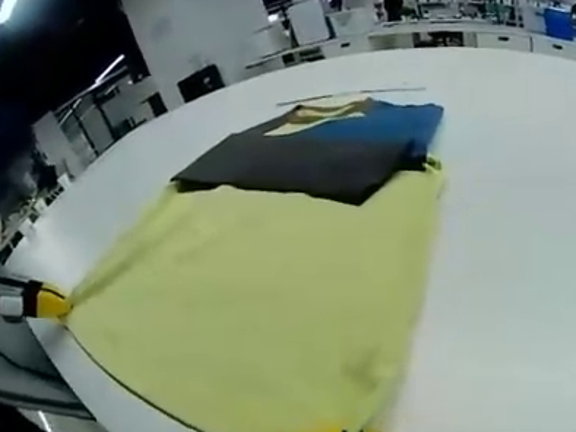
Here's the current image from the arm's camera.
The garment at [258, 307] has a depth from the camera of 6.8 in.
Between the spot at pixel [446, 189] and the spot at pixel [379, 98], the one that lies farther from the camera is the spot at pixel [379, 98].
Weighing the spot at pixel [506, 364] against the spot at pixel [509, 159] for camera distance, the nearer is the spot at pixel [506, 364].
